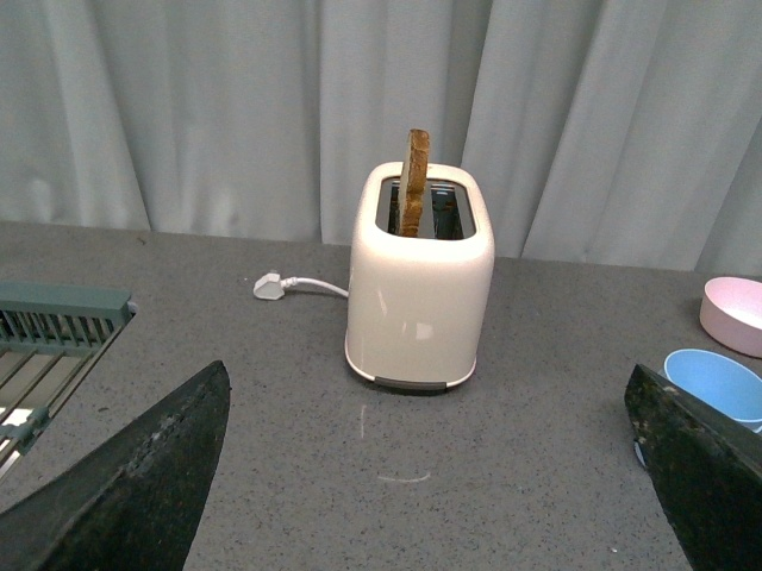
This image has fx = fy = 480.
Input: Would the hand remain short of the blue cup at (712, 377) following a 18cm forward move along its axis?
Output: Yes.
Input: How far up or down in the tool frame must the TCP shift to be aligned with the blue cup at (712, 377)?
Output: Down: 20.9cm.
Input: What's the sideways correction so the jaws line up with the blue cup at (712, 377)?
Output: Right: 28.6cm.
